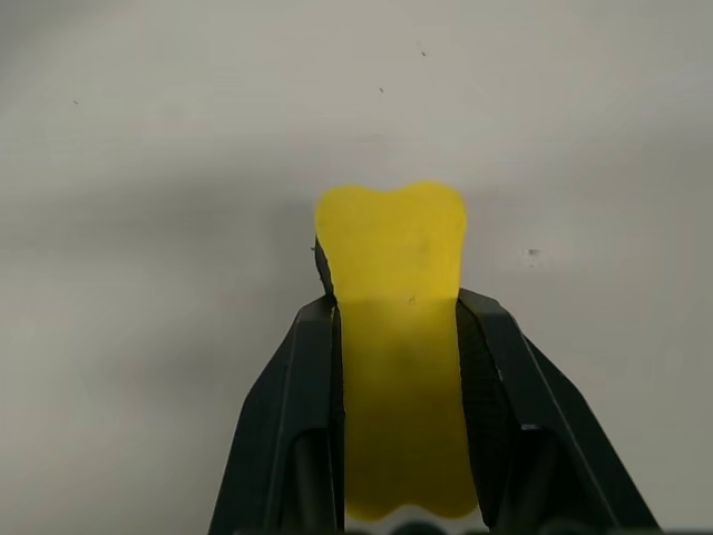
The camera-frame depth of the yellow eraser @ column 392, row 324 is 86 mm.
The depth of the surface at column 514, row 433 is 61 mm.
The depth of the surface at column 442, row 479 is 78 mm.
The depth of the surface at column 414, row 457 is 79 mm.
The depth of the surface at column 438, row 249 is 90 mm.
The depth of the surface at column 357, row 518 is 81 mm.
